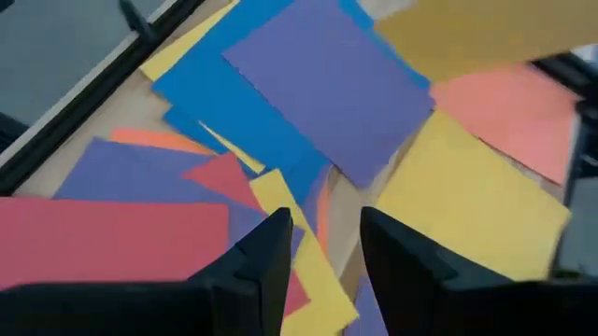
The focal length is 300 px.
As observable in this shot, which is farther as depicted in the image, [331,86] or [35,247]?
[331,86]

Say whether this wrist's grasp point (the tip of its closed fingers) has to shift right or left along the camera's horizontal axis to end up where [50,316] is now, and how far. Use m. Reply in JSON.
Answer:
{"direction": "left", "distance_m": 0.040}

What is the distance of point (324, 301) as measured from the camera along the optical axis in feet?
1.322

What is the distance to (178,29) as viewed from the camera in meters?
0.466

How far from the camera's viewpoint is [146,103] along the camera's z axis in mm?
421

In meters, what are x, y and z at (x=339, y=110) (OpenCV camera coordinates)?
(0.062, -0.098, 0.491)

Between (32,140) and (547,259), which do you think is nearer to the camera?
(32,140)

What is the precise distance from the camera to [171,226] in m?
0.382

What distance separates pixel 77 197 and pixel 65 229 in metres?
0.039

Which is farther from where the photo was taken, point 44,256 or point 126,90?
point 126,90

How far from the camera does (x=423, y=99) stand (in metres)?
0.538

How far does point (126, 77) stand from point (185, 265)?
0.273 metres

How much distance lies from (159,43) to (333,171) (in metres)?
0.322

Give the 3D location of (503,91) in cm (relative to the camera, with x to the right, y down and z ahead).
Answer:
(39.7, -15.7, 59.0)

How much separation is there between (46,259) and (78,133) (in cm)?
15.8

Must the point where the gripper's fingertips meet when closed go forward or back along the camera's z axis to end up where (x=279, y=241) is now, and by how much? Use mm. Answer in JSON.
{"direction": "back", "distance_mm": 32}

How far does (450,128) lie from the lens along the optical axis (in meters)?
0.533

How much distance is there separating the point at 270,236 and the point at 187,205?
0.345m

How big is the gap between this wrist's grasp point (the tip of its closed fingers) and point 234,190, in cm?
32.1

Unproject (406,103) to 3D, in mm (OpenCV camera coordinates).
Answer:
(184, -118, 527)

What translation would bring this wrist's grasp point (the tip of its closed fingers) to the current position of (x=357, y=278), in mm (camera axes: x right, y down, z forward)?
(69, 133, 314)

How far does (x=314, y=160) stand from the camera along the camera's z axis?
456 millimetres

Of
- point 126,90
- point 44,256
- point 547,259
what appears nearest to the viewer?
point 44,256

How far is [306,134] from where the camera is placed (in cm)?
46.5

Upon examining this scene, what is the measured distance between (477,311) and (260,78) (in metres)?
0.466

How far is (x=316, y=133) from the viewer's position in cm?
47.0

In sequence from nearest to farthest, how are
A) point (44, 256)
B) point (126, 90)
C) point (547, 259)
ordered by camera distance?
point (44, 256)
point (126, 90)
point (547, 259)
